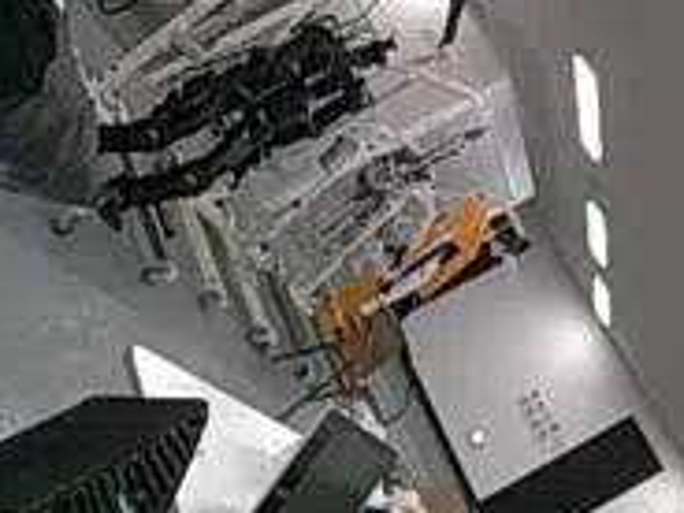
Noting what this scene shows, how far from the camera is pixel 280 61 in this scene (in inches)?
128.95

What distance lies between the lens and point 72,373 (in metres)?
2.700

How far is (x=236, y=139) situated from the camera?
3523mm

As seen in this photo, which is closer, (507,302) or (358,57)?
(358,57)

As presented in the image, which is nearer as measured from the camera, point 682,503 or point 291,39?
point 291,39

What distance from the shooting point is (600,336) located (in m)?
7.731

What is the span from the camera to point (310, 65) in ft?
10.780

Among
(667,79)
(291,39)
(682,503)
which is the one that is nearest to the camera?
(291,39)

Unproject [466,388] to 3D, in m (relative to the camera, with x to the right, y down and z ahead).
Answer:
(1.228, 1.279, 7.879)

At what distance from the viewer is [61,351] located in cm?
270.7

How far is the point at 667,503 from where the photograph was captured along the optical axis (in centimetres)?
779.7

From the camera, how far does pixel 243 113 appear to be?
3.458m

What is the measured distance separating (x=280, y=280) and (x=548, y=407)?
132.68 inches

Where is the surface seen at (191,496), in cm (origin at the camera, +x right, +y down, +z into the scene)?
(-18.6, 30.8, 112.2)

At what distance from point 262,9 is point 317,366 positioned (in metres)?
2.485

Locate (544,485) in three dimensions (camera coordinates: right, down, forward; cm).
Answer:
(201.2, 226.3, 793.5)

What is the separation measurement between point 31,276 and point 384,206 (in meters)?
2.215

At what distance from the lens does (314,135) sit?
3.612 metres

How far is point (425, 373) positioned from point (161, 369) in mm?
6817

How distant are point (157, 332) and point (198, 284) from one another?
0.732m

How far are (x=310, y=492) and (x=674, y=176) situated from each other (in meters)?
4.315

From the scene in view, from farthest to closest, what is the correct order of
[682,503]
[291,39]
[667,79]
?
1. [682,503]
2. [667,79]
3. [291,39]
